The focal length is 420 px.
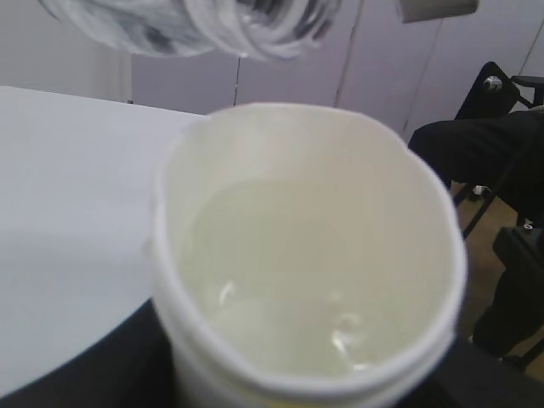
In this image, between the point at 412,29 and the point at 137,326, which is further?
the point at 412,29

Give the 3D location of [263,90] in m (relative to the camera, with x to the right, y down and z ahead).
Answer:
(-0.035, -0.384, 1.610)

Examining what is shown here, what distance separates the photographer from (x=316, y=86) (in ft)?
5.40

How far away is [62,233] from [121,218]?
0.04 meters

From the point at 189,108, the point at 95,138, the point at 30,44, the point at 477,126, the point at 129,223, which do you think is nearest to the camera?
the point at 129,223

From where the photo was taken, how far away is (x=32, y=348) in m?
0.23

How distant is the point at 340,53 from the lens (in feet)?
5.22

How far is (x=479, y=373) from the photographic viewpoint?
0.227 feet

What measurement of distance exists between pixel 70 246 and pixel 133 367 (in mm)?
254

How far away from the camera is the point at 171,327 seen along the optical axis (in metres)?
0.09

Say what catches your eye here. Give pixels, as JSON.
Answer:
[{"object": "cup", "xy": [310, 256]}]

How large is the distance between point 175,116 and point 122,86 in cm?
97.7

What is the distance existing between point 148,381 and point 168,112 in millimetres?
491

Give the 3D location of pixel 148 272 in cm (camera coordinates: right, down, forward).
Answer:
(-8.5, 5.6, 28.7)

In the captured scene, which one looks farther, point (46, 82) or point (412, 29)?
point (412, 29)

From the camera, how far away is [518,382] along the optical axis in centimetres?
6.6

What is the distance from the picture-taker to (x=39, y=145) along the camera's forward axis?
408mm

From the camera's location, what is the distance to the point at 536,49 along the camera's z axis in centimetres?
177.3
